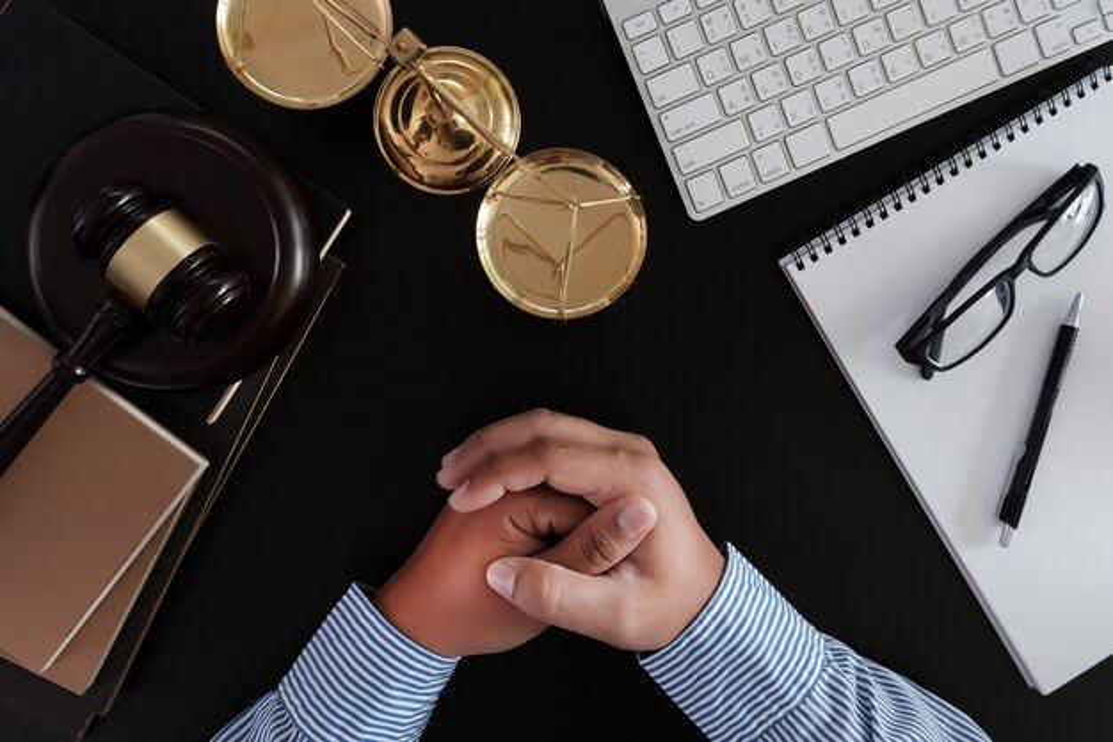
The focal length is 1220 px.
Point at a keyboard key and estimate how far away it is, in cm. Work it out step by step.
Location: (912, 98)
Endpoints: (831, 136), (992, 63)
Size in the image = sqrt((992 - 831)^2 + (136 - 63)^2) = 177 px
Physical size ≈ 9.2 cm
Depth = focal length * physical size / size in the image = 1220 * 9.2 / 177 = 63.4 cm
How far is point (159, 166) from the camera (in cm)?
58.2
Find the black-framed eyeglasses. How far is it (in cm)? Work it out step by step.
Location: (996, 283)
Endpoints: (914, 363), (1099, 173)
Size in the image = sqrt((1099 - 914)^2 + (363 - 173)^2) = 265 px
Physical size ≈ 13.8 cm
Depth = focal length * physical size / size in the image = 1220 * 13.8 / 265 = 63.5 cm
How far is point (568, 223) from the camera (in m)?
0.615
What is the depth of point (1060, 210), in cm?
62.9
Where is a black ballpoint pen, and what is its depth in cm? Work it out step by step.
Location: (1039, 424)
Endpoints: (1001, 545), (1080, 292)
Size in the image = sqrt((1080 - 1001)^2 + (545 - 292)^2) = 265 px
Physical size ≈ 13.8 cm
Depth = focal length * physical size / size in the image = 1220 * 13.8 / 265 = 63.5 cm
